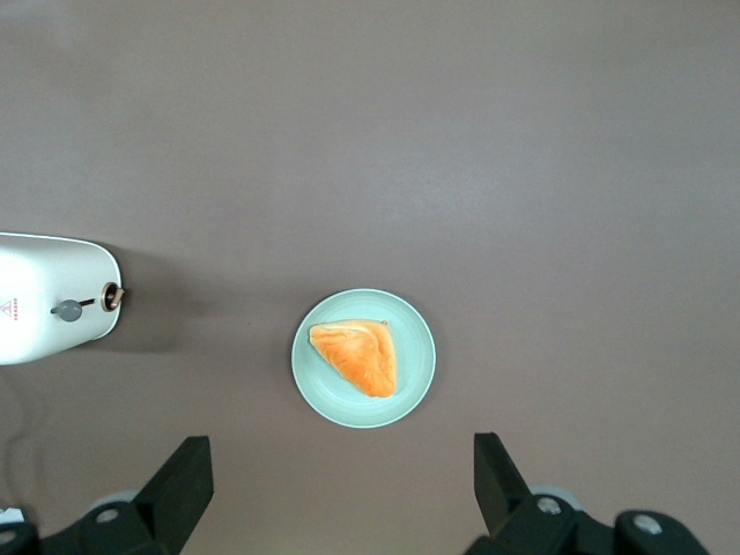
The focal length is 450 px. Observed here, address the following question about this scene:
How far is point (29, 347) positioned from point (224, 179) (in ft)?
0.99

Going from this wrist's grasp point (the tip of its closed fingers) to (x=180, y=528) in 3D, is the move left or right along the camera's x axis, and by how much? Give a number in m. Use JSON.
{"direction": "left", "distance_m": 0.042}

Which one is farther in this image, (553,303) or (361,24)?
(553,303)

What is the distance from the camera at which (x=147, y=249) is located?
2.032 ft

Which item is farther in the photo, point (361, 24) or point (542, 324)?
point (542, 324)

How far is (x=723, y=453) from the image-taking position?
0.68m

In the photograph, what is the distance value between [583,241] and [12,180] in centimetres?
80.1

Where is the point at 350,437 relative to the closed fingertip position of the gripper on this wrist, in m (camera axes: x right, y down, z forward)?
(-0.026, 0.181, 0.501)

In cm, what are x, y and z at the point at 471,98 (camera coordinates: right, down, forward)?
(13.3, -24.9, 61.4)

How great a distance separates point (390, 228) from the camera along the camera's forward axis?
62.8 centimetres

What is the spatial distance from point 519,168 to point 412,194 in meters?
0.16

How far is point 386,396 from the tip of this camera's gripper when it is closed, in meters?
0.48

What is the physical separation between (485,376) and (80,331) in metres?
0.54

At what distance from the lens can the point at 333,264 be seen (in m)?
0.63

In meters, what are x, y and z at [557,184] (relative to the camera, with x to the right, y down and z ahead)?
(0.259, -0.134, 0.629)

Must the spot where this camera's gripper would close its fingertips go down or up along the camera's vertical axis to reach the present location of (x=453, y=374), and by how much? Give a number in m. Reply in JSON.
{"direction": "down", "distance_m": 0.086}

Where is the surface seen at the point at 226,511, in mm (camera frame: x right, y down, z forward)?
(-222, 349, 660)

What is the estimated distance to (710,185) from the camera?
63.7 cm

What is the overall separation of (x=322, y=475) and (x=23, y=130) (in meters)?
0.64

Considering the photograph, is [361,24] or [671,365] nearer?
[361,24]

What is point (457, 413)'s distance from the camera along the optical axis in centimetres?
65.7

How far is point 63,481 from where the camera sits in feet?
2.12

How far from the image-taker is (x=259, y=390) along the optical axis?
644 millimetres

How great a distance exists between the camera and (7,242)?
1.724 ft

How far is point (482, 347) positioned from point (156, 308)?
18.50 inches
